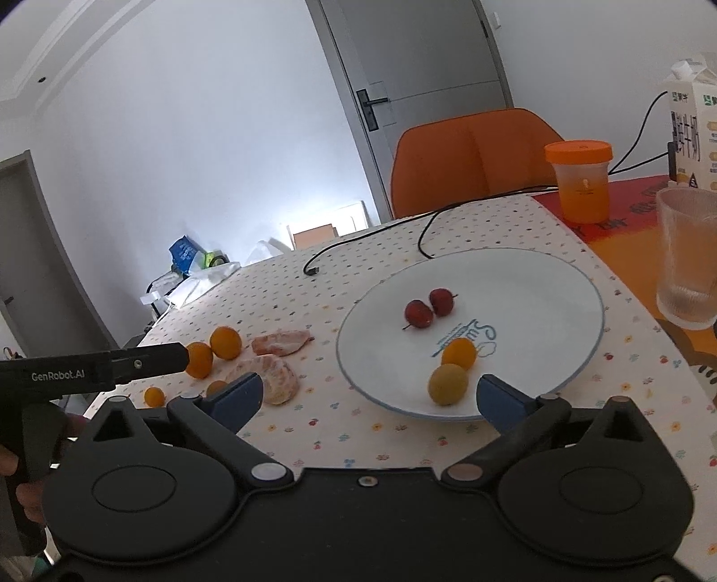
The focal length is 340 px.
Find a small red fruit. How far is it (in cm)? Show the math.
Pixel: (419, 316)
Edges: (407, 304), (428, 326)
Apparent size = sqrt((428 - 407)^2 + (326 - 304)^2) = 30 px
Actual size: about 2.6 cm
Distance = focal length * actual size / apparent size = 340 * 2.6 / 30 = 29.5 cm
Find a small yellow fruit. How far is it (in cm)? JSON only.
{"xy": [449, 378], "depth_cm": 20.6}
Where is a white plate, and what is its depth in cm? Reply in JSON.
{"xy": [531, 312], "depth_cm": 25.7}
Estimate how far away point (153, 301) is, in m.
1.910
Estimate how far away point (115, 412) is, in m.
0.067
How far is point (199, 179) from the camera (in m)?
1.752
